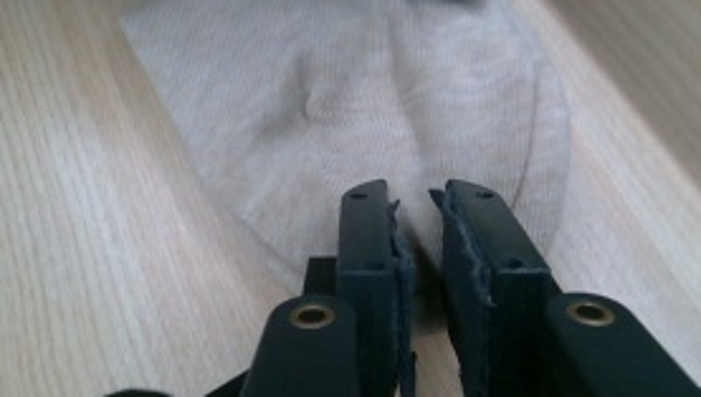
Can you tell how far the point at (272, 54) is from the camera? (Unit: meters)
About 0.110 m.
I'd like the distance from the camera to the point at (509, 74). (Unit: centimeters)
Estimated at 10.3 cm.
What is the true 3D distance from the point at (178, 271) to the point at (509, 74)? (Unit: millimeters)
81 mm
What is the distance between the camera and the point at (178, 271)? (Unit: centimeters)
12.2 cm from the camera.
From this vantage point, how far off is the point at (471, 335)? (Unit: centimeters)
Somewhere near 7.3 cm.
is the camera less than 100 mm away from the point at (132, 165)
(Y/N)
N.
